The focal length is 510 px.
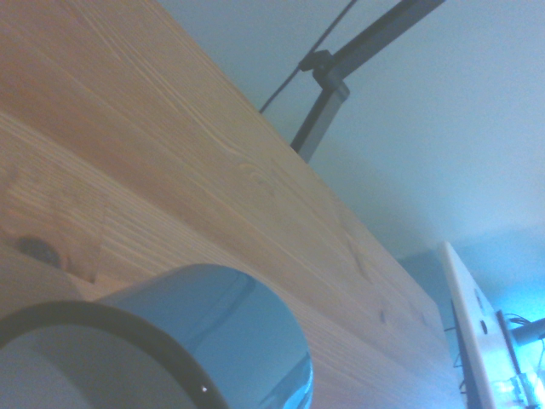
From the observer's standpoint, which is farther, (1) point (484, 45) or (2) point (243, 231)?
(1) point (484, 45)

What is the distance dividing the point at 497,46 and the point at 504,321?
800 mm

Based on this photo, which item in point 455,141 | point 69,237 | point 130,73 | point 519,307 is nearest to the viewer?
point 69,237

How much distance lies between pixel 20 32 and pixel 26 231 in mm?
99

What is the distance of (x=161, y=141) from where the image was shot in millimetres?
305

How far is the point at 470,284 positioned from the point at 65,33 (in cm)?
103.7

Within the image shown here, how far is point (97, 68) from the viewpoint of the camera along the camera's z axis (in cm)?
27.8

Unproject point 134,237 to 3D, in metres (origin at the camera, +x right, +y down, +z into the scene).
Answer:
(-0.067, 0.013, 0.254)

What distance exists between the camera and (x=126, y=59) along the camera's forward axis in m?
0.305

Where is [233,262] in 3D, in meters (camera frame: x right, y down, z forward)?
(-0.023, 0.033, 0.326)

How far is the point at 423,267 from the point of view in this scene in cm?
118.5

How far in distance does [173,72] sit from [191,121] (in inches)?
1.39

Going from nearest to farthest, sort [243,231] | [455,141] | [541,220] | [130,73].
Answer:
[130,73] < [243,231] < [455,141] < [541,220]

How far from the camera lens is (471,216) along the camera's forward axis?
3.464ft

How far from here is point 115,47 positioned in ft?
0.983

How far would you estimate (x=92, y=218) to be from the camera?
0.234m

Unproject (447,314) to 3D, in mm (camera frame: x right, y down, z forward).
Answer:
(401, 236, 1172)

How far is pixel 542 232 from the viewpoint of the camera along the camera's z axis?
3.644 ft

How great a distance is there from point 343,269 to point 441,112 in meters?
0.463

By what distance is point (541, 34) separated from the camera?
2.465 ft

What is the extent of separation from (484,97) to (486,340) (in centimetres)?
48.7

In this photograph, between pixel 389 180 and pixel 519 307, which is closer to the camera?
pixel 389 180

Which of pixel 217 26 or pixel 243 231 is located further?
pixel 217 26
